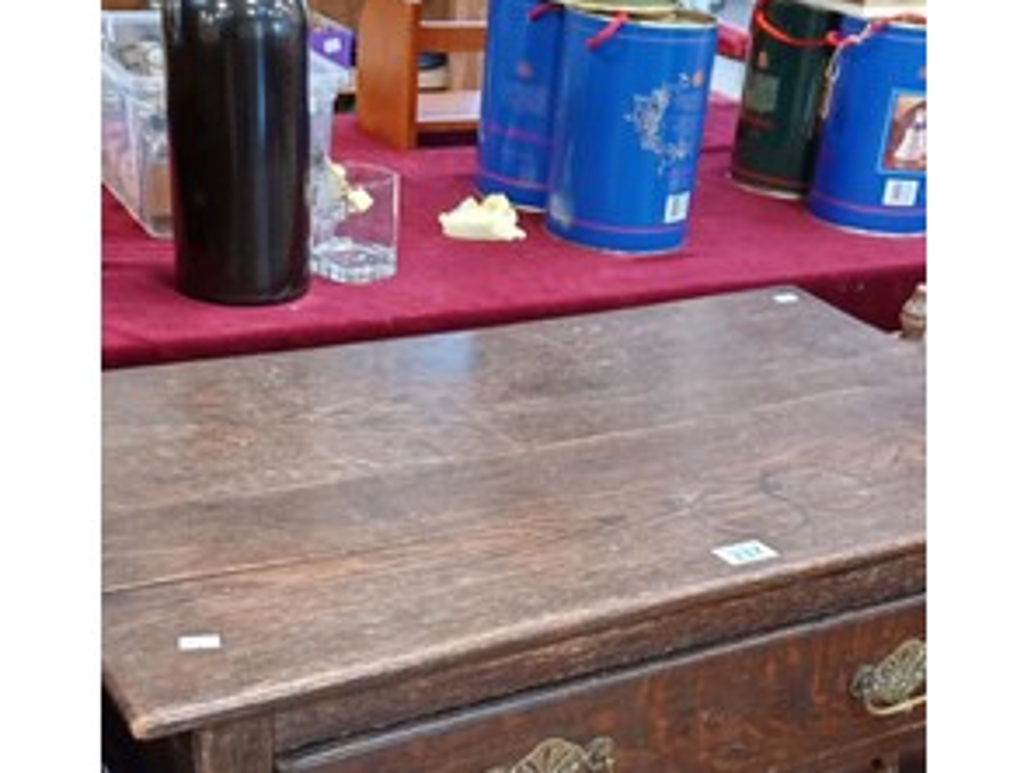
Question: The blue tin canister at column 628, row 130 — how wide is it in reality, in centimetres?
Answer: 13

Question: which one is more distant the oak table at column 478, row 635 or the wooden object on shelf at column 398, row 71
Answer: wooden object on shelf

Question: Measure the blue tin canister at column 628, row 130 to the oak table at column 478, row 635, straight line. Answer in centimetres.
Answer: 68

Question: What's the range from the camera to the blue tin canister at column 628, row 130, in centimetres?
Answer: 174

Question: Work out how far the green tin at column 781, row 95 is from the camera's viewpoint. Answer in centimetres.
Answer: 193

